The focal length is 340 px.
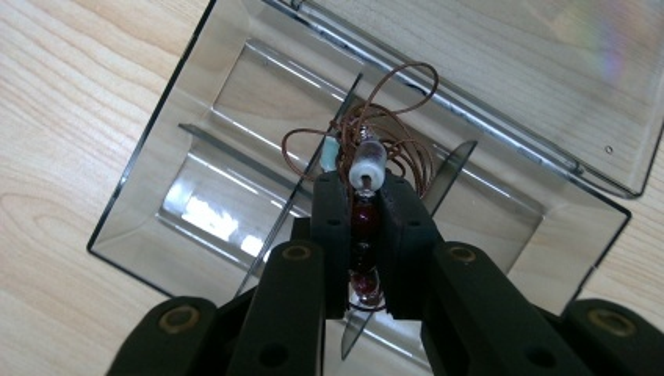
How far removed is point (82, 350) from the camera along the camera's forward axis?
19.0cm

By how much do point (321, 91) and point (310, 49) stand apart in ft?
0.070

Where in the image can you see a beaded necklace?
(364,206)

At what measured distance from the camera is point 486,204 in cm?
17.6

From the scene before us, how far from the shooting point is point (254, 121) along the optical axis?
174 mm

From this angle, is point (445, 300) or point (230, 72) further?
point (230, 72)

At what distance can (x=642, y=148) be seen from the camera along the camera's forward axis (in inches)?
6.82

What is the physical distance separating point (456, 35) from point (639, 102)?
0.325 ft

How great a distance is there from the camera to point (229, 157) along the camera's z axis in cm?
17.6

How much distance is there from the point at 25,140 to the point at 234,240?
122 millimetres

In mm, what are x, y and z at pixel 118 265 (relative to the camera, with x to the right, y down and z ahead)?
(-87, 32, 138)

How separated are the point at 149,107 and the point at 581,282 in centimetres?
21.5

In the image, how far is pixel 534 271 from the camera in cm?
17.9

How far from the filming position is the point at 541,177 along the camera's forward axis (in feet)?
0.568

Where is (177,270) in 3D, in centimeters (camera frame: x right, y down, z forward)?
(-8.3, 4.5, 18.4)

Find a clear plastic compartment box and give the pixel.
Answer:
[158,188]

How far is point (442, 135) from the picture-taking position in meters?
0.170

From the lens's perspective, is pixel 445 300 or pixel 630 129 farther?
pixel 630 129

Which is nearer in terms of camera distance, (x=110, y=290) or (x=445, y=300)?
(x=445, y=300)
